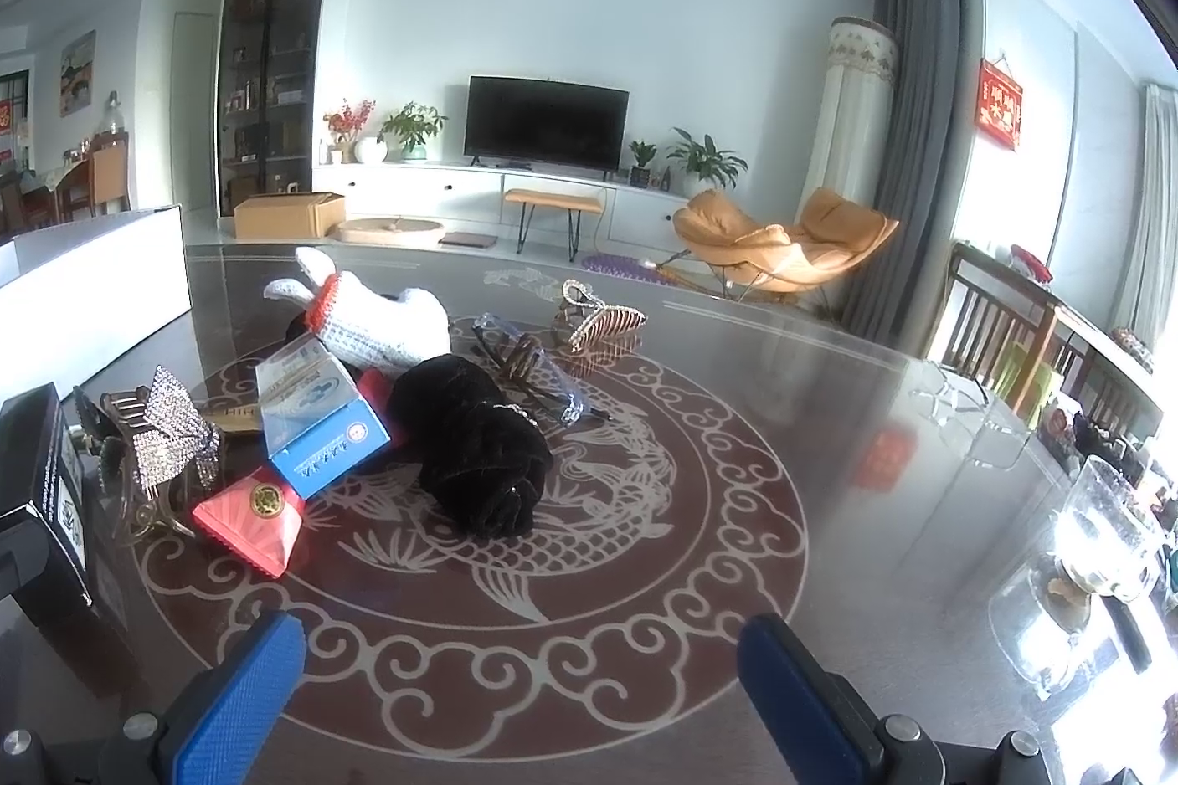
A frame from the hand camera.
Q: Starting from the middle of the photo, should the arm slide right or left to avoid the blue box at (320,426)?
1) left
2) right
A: 2)
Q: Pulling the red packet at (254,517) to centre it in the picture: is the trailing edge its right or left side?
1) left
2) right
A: 1)
